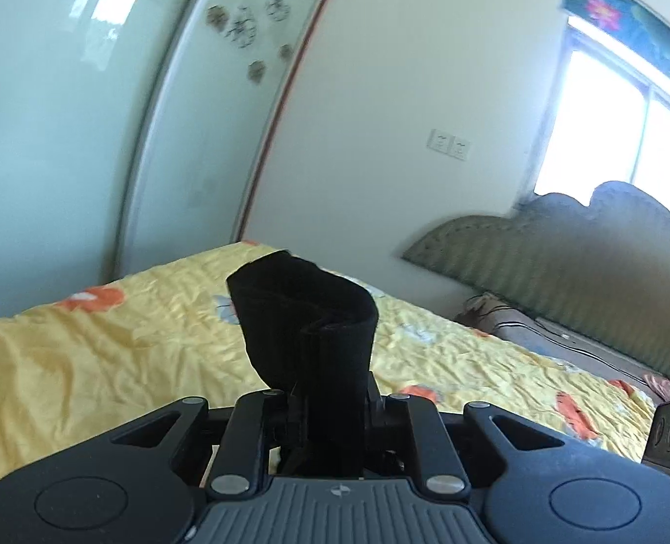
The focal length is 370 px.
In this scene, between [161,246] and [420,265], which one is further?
[420,265]

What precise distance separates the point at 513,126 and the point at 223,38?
3.957ft

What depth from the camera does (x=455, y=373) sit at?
55.7cm

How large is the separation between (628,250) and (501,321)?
83.2 centimetres

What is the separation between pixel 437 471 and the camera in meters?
0.062

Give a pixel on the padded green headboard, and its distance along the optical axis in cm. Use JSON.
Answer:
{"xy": [589, 278], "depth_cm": 137.0}

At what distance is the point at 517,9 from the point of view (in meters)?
1.240

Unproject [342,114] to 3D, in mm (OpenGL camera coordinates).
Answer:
(32, 691, -1500)

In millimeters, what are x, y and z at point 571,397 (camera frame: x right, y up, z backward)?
(495, -255, -615)

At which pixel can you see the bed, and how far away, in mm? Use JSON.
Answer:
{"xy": [74, 357], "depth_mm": 268}

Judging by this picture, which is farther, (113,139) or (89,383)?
(113,139)

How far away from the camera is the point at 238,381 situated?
0.357m

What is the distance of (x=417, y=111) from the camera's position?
1442 millimetres

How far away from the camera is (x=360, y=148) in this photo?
151.5 centimetres

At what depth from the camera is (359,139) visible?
59.36 inches

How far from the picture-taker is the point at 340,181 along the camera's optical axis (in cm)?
155.7

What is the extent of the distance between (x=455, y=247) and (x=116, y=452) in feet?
5.031

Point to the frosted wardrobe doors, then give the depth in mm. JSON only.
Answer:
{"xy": [49, 136], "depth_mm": 544}

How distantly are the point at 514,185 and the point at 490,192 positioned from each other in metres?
0.121

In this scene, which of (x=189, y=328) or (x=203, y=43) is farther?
(x=203, y=43)

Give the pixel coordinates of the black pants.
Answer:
[309, 327]
